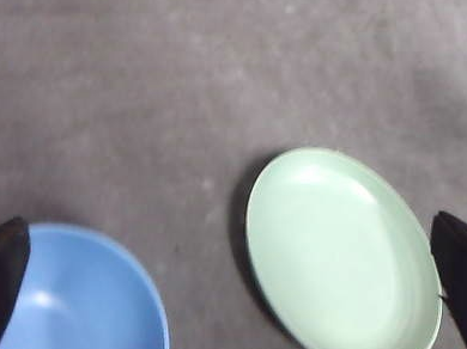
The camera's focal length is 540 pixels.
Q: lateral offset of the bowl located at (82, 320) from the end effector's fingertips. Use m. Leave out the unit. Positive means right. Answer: -0.099
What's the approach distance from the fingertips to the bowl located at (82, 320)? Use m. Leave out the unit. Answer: 0.177
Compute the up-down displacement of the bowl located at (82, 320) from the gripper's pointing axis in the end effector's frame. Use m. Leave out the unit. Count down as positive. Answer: 0.188
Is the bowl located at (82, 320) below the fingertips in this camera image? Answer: yes
